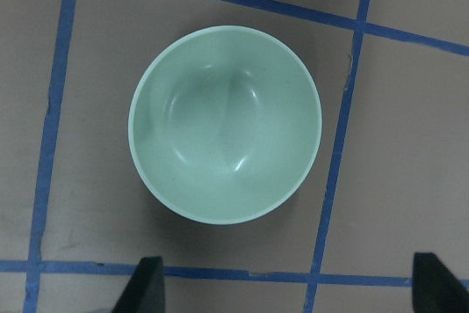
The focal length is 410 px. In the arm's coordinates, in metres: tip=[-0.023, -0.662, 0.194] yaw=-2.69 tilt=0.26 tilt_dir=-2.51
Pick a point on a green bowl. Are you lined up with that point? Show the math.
Green bowl: at (225, 118)
Where the gripper would land: (216, 175)
Error right in the image ≈ 0.010 m
Error up in the image ≈ 0.046 m
Image right, in the arm's axes = (cos(yaw), sin(yaw)) = (cos(-2.69), sin(-2.69)) = (-0.900, -0.436)
Image up, in the arm's axes = (-sin(yaw), cos(yaw)) = (0.436, -0.900)
Move = error right · image right + error up · image up = 0.010 · (-0.900, -0.436) + 0.046 · (0.436, -0.900) = (0.011, -0.046) m
Target = tip + move = (-0.023, -0.662) + (0.011, -0.046) = (-0.012, -0.708) m
Distance to move = √(0.011² + (-0.046)²) = 0.047 m
Lined up (within 0.02 m)? 0.047 ≥ 0.02, so no
